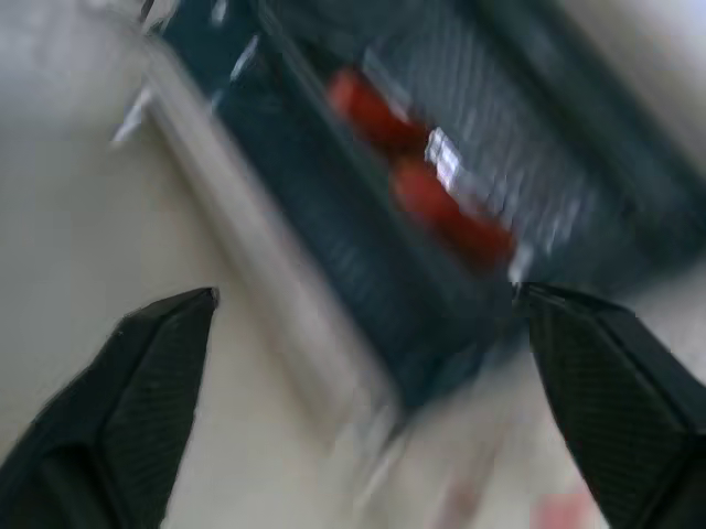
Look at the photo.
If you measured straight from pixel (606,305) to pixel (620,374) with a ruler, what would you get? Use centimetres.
Looks like 1.4 centimetres.
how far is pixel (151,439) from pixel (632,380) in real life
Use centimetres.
Estimated: 7.4 centimetres.
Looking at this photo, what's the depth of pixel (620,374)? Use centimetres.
Roughly 6.6 centimetres from the viewpoint.
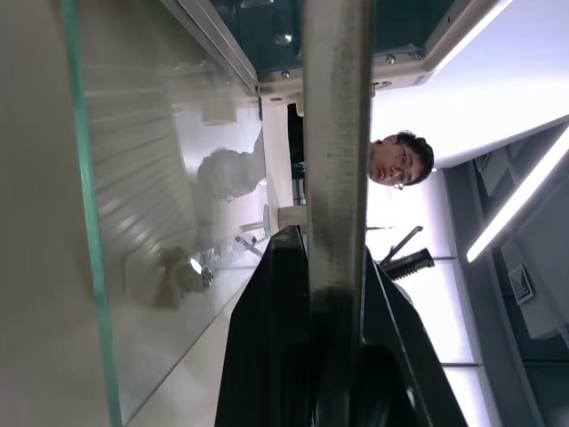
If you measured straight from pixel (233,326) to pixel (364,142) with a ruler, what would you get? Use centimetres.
Looks like 3.9 centimetres.
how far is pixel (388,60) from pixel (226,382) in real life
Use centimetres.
Estimated: 31.4 centimetres.
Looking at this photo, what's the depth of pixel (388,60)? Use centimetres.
Roughly 30.7 centimetres from the viewpoint.
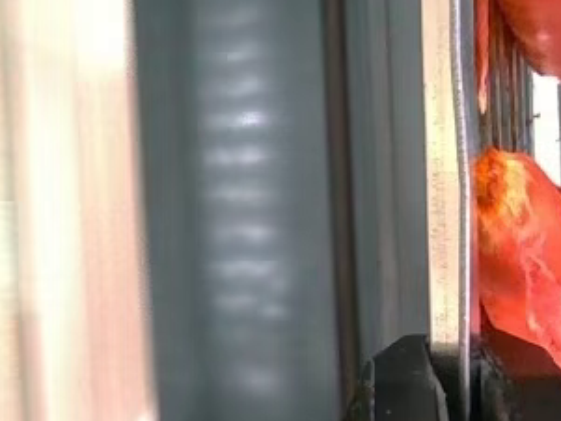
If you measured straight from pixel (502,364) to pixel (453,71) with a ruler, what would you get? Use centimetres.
Looks like 3.4 centimetres.
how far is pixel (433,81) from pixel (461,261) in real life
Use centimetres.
Estimated: 2.2 centimetres.
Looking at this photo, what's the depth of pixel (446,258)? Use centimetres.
Roughly 8.3 centimetres from the viewpoint.
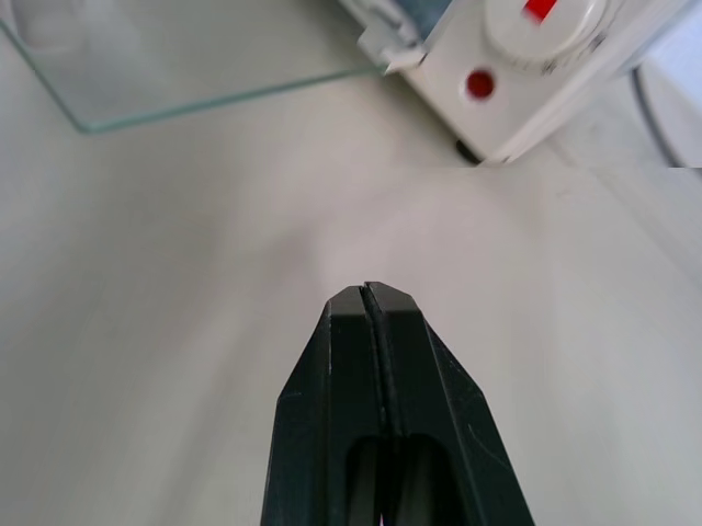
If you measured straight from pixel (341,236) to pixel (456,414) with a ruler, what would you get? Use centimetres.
Looks like 11.9 centimetres.
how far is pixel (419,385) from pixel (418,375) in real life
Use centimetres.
Estimated: 0.2 centimetres.
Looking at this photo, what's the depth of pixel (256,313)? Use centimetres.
Roughly 14.0 centimetres from the viewpoint.
